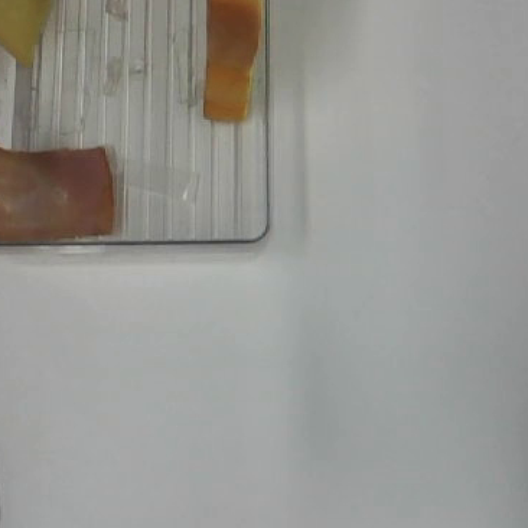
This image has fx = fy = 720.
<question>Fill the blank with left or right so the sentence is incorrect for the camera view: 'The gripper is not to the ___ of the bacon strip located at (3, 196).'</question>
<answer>right</answer>
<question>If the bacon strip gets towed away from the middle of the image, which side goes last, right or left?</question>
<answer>right</answer>
